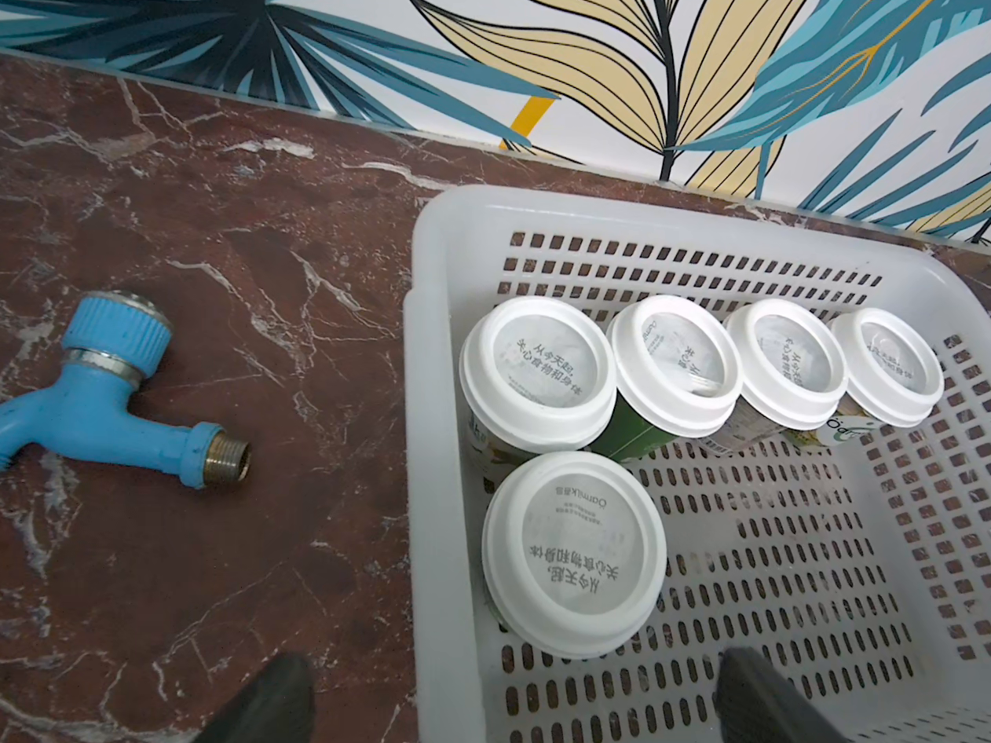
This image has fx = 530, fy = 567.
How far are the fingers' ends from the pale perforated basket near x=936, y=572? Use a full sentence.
The distance separating the pale perforated basket from the fingertips is 34.6 centimeters.
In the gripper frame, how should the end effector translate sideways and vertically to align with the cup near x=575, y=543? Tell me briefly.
It's 2.4 centimeters to the right and 6.1 centimeters down.
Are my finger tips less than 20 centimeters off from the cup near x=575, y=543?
yes
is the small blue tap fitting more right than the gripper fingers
no
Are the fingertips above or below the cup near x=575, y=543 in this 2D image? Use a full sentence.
In the 2D image, the fingertips are below the cup near x=575, y=543.
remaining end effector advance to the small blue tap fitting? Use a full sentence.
In the pointing direction, the distance still to close between the jaws and the small blue tap fitting is 13.0 centimeters.
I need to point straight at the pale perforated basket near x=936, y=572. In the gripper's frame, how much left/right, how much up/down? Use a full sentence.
It's 25.6 centimeters to the right and 15.8 centimeters down in the gripper's frame.
